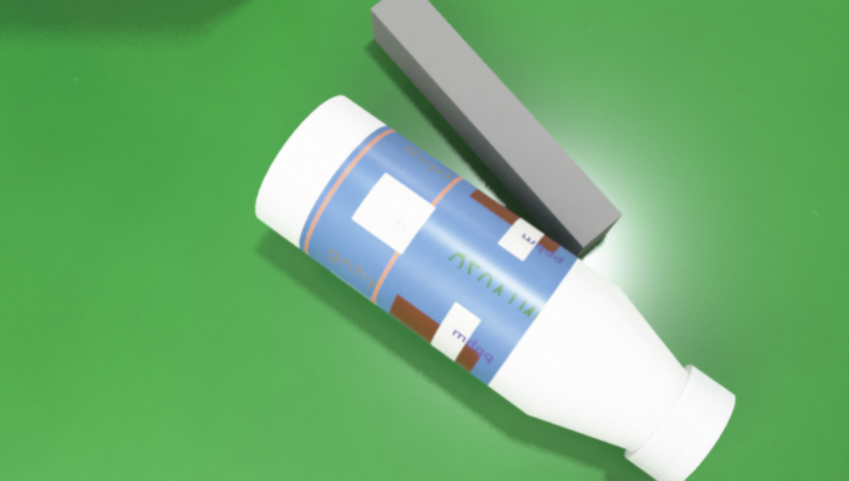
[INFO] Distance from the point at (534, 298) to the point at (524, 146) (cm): 5.2 cm
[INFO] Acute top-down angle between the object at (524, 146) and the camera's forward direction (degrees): 40 deg
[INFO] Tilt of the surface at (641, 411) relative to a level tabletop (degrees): 27 deg
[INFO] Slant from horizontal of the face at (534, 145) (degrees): 0 deg
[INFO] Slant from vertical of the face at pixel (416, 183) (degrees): 66 deg
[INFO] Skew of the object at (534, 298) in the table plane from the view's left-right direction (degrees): 36 deg
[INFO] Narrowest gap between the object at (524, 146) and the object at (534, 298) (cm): 0.4 cm
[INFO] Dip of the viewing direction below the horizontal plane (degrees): 77 deg
